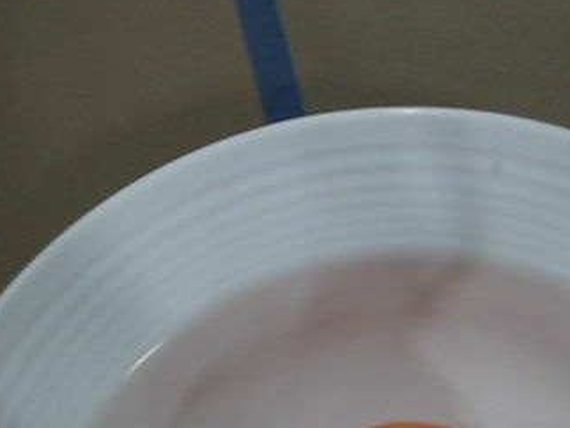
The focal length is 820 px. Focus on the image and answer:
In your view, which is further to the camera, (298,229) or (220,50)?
(220,50)

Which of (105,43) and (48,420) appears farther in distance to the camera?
(105,43)

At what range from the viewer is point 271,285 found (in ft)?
0.548

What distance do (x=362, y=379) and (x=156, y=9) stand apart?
0.326 ft

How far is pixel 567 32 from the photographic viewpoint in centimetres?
19.3

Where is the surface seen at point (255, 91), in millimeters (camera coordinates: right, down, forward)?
(-7, -29, 196)

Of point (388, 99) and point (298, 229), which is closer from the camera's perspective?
point (298, 229)

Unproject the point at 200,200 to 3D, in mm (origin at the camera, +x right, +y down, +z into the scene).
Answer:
(-16, -3, 161)

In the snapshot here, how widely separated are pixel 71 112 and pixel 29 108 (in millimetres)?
10

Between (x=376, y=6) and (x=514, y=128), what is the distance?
5.5 centimetres

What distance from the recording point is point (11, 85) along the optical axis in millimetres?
199

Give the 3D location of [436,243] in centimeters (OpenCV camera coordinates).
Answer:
(3.0, 0.6, 16.3)

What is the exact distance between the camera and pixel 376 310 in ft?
0.569

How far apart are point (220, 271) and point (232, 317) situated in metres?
0.011

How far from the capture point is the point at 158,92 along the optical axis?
19.7cm

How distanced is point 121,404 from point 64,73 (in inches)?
3.18

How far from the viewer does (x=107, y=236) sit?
0.161 metres

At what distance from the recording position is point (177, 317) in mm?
167

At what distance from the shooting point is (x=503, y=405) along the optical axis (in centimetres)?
18.1

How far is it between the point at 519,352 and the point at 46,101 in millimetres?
124

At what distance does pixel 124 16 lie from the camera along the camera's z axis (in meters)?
0.198
